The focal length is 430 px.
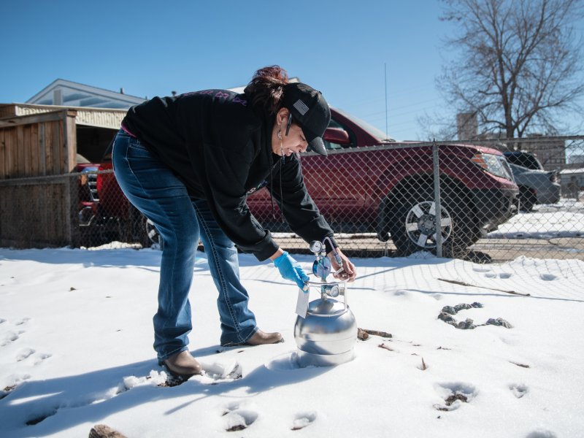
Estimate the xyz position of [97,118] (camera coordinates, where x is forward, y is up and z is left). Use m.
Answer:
(13.33, 3.10, 6.01)

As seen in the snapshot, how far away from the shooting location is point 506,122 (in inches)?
849

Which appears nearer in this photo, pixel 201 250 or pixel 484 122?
pixel 201 250

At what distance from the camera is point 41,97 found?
2275 centimetres

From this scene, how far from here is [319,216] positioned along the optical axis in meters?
2.46

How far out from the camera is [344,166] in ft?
18.7

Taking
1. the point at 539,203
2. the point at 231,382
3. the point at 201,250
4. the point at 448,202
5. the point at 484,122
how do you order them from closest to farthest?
the point at 231,382 → the point at 448,202 → the point at 201,250 → the point at 539,203 → the point at 484,122

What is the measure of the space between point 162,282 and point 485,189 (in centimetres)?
403

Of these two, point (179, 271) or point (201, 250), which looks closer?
point (179, 271)

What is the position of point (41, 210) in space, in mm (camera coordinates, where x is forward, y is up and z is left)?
(7746, 151, 4503)

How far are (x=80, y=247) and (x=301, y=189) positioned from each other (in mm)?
6024

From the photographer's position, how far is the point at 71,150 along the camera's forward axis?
736 centimetres

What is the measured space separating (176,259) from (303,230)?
71 cm

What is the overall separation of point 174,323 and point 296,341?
63 cm

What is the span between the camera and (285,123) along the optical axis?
200 cm

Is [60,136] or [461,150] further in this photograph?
[60,136]

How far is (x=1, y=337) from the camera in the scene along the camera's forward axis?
2846 mm

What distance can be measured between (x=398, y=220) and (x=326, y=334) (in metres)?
3.48

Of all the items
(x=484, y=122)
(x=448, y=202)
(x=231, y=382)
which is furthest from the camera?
(x=484, y=122)

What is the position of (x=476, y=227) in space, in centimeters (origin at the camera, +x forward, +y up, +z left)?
(502, -10, -215)

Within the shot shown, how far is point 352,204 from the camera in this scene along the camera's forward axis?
5.64 meters

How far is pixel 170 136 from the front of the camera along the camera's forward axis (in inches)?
83.0

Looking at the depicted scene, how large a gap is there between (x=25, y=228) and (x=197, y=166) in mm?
7497
